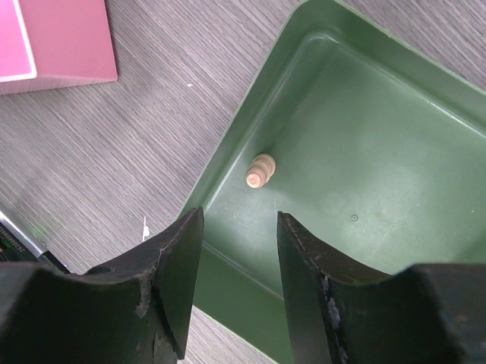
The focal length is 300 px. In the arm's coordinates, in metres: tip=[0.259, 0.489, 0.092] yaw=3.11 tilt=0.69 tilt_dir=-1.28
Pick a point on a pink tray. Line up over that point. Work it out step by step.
Pink tray: at (55, 41)
Going straight down, the gripper lands at: (264, 185)
Offset right in the image ~ -0.109 m
Offset up in the image ~ 0.090 m
Image right, in the arm's axes = (cos(yaw), sin(yaw)) = (cos(3.11), sin(3.11)) = (-1.000, 0.032)
Image up, in the arm's axes = (-sin(yaw), cos(yaw)) = (-0.032, -1.000)
Move = offset right * image right + offset up * image up = -0.109 * (-1.000, 0.032) + 0.090 * (-0.032, -1.000) = (0.106, -0.093) m
Goal = tip + move = (0.259, 0.489) + (0.106, -0.093) = (0.365, 0.396) m
Distance to move = sqrt(0.106**2 + (-0.093)**2) = 0.141 m
Already lined up (within 0.02 m)? 0.141 >= 0.02, so no
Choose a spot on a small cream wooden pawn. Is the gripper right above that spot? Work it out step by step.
Small cream wooden pawn: at (260, 171)
Going straight down, the gripper lands at: (264, 185)
Offset right in the image ~ 0.004 m
Offset up in the image ~ 0.018 m
Image right, in the arm's axes = (cos(yaw), sin(yaw)) = (cos(3.11), sin(3.11)) = (-1.000, 0.032)
Image up, in the arm's axes = (-sin(yaw), cos(yaw)) = (-0.032, -1.000)
Move = offset right * image right + offset up * image up = 0.004 * (-1.000, 0.032) + 0.018 * (-0.032, -1.000) = (-0.005, -0.018) m
Goal = tip + move = (0.259, 0.489) + (-0.005, -0.018) = (0.254, 0.471) m
Distance to move = sqrt((-0.005)**2 + (-0.018)**2) = 0.019 m
Lined up (within 0.02 m)? 0.019 < 0.02, so yes
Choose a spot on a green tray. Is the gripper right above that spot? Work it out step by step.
Green tray: at (372, 132)
Going straight down, the gripper lands at: (264, 185)
Offset right in the image ~ 0.069 m
Offset up in the image ~ 0.040 m
Image right, in the arm's axes = (cos(yaw), sin(yaw)) = (cos(3.11), sin(3.11)) = (-1.000, 0.032)
Image up, in the arm's axes = (-sin(yaw), cos(yaw)) = (-0.032, -1.000)
Move = offset right * image right + offset up * image up = 0.069 * (-1.000, 0.032) + 0.040 * (-0.032, -1.000) = (-0.070, -0.038) m
Goal = tip + move = (0.259, 0.489) + (-0.070, -0.038) = (0.189, 0.451) m
Distance to move = sqrt((-0.070)**2 + (-0.038)**2) = 0.080 m
Lined up (within 0.02 m)? 0.080 >= 0.02, so no
